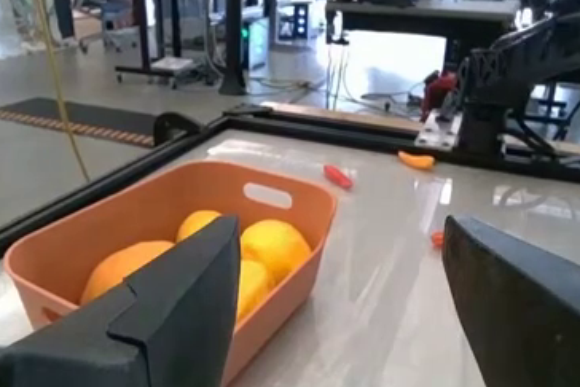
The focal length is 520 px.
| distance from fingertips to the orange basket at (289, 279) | 240 mm |
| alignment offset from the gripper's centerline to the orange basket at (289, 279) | left 15 mm and down 137 mm |
